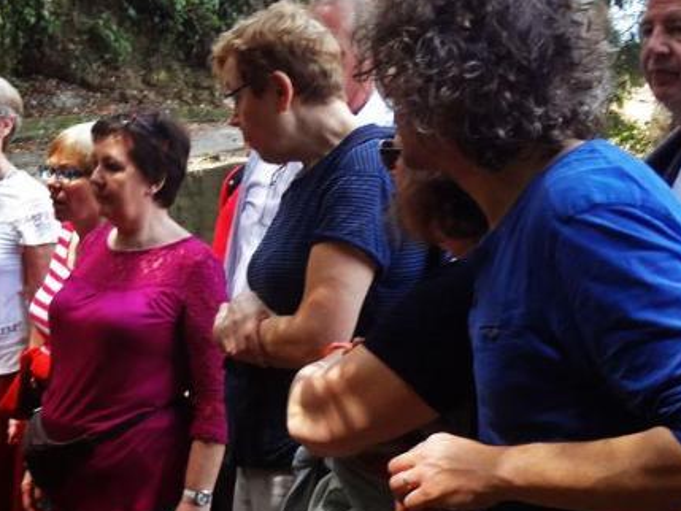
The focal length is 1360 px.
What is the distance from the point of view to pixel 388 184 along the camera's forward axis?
2954 millimetres

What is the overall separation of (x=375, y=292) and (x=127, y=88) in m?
18.2

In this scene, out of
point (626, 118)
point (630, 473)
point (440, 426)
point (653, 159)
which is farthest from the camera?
point (626, 118)

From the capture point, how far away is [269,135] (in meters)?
3.06

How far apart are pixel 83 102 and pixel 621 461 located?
1858 cm

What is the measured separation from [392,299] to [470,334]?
38.2 inches

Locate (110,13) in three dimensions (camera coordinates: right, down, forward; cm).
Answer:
(-356, -375, 2080)

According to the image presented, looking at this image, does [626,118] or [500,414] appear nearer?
[500,414]

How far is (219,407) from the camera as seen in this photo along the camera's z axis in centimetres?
360

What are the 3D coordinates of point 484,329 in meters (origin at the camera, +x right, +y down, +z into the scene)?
(0.19, 0.10, 1.87)

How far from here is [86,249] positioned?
3833 millimetres

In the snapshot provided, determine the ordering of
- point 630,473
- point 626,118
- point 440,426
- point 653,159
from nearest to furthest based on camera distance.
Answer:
point 630,473 < point 440,426 < point 653,159 < point 626,118

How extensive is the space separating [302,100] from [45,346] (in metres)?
1.51

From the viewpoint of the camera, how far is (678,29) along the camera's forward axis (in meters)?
2.91

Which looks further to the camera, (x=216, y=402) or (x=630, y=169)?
(x=216, y=402)

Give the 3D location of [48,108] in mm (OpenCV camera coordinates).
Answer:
(-4160, -2098, 19049)

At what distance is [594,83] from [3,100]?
10.1 feet

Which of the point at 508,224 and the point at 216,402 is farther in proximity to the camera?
the point at 216,402

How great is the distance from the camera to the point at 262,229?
3615 millimetres

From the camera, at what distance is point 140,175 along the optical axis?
363 cm

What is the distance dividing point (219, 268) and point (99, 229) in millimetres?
449

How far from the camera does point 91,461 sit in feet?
11.7

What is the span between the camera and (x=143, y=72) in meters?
21.1
